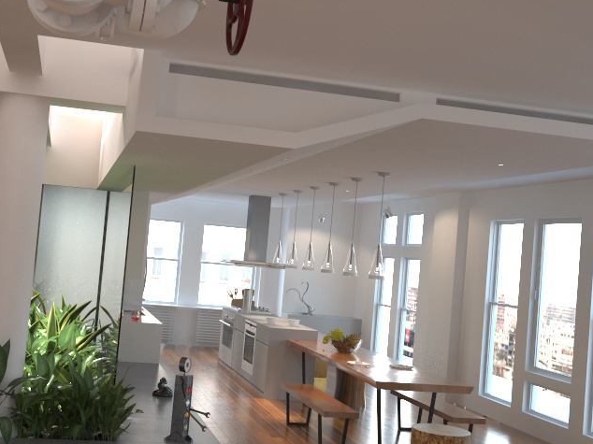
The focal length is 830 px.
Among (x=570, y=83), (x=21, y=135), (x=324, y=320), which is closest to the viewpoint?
(x=570, y=83)

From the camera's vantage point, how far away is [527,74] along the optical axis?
14.2ft

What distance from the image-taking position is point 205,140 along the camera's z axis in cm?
454

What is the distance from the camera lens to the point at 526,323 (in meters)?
9.37

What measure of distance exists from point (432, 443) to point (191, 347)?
8.12 m

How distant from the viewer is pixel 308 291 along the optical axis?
14387 millimetres

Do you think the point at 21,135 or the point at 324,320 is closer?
the point at 21,135

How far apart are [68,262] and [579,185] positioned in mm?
5664

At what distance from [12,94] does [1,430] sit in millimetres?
2120

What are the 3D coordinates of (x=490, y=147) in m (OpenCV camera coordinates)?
(1.31, -0.51, 5.70)

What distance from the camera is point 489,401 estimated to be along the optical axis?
996 cm

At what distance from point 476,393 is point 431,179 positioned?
3510 mm

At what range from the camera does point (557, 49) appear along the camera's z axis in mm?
3825

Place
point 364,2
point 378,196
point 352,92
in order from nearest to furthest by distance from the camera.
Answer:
point 364,2 → point 352,92 → point 378,196

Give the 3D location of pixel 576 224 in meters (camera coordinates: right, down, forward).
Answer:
(2.88, 0.03, 8.77)

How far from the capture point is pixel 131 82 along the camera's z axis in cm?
513

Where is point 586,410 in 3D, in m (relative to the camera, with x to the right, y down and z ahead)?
(2.80, 1.83, 8.26)

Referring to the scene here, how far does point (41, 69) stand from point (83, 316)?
16.4ft

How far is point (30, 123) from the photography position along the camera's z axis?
530 cm

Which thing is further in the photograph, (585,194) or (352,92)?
(585,194)

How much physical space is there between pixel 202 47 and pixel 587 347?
5643mm

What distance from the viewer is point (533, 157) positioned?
6033 mm

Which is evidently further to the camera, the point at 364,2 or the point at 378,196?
the point at 378,196
